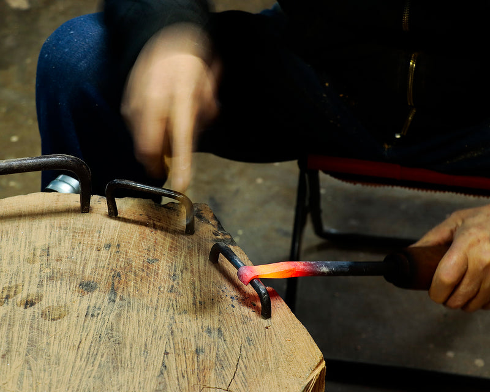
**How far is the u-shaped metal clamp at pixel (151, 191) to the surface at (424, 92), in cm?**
approximately 39.0 cm

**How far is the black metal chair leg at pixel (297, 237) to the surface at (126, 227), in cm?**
approximately 45.8 cm

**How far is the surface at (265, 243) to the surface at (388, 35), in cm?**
approximately 54.8 cm

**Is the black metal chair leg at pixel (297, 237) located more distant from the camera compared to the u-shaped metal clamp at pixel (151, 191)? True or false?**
true

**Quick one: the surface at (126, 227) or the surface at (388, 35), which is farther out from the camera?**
the surface at (388, 35)

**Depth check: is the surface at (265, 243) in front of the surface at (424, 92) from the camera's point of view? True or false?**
false

